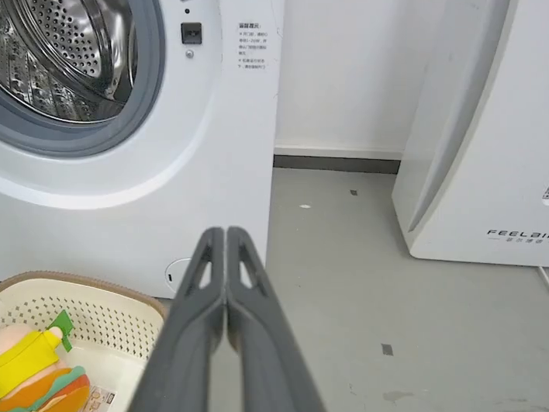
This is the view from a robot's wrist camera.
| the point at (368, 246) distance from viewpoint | 87 cm |
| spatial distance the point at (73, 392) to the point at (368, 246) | 64 cm |
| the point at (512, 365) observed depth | 66 cm |
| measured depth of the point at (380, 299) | 76 cm |
